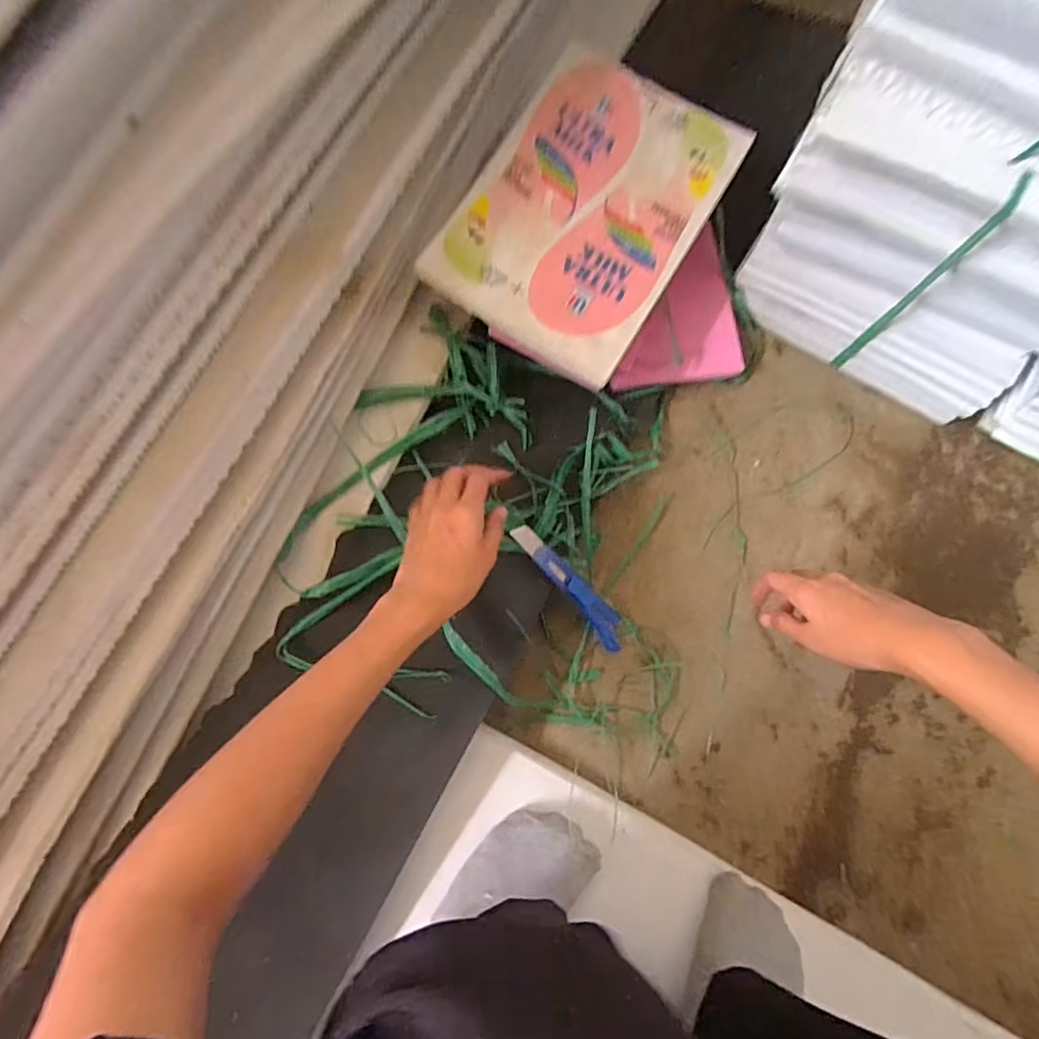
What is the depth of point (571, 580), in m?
0.523
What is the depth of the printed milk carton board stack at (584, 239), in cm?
51.8
